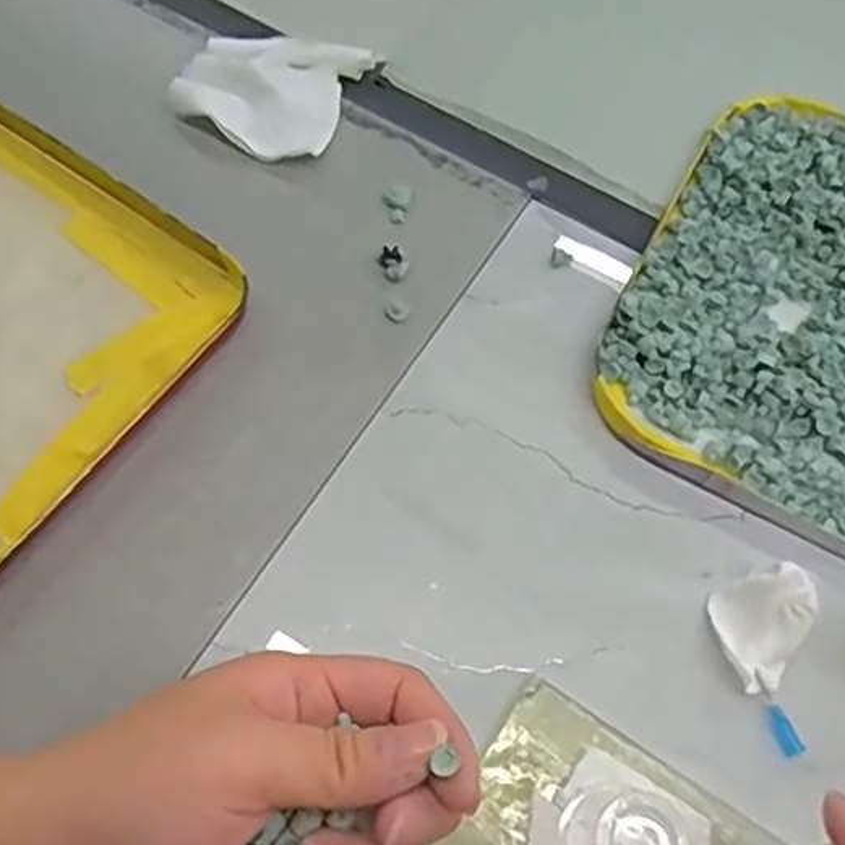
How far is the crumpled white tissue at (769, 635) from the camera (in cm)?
33.5
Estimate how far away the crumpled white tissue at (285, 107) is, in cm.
43.4
